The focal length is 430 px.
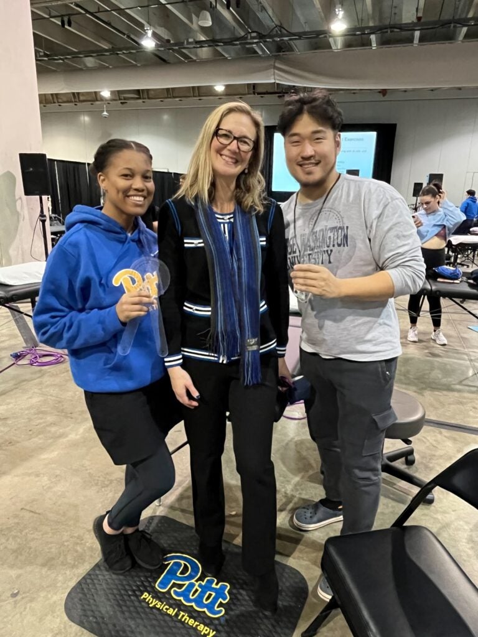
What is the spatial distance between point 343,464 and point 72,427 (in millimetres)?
1875

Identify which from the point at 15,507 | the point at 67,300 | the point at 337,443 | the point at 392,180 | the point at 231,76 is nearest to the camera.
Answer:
the point at 67,300

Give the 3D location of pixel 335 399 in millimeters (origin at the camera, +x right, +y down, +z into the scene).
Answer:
(342, 285, 1521)

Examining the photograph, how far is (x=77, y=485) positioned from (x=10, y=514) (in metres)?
0.30

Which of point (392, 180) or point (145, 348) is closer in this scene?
point (145, 348)

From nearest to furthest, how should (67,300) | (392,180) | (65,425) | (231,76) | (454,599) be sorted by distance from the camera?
(454,599) → (67,300) → (65,425) → (231,76) → (392,180)

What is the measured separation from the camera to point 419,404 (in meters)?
2.11

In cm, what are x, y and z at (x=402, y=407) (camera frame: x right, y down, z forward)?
(79, 43, 207)

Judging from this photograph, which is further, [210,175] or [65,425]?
[65,425]

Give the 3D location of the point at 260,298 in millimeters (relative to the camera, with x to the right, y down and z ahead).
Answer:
(65, -61, 1295)

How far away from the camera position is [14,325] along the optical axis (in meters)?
4.77

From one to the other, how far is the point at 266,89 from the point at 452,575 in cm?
1168

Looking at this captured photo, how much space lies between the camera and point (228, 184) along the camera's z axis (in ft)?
4.04

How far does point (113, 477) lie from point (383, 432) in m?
1.42

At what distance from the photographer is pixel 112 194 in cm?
128

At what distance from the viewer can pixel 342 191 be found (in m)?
1.31

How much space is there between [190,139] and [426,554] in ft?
41.1

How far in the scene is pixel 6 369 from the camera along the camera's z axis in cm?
354

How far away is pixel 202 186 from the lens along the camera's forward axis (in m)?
1.19

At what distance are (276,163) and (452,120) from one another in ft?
14.2

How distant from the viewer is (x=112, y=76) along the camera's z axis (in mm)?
8664

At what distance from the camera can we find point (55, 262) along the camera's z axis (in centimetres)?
121

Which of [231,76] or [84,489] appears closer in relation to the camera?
[84,489]
